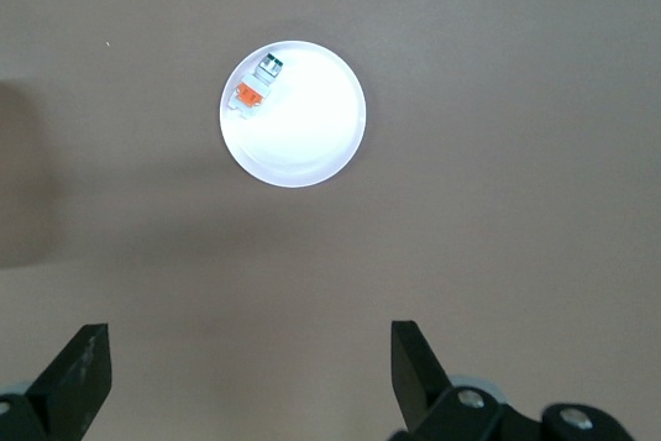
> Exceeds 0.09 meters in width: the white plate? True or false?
True
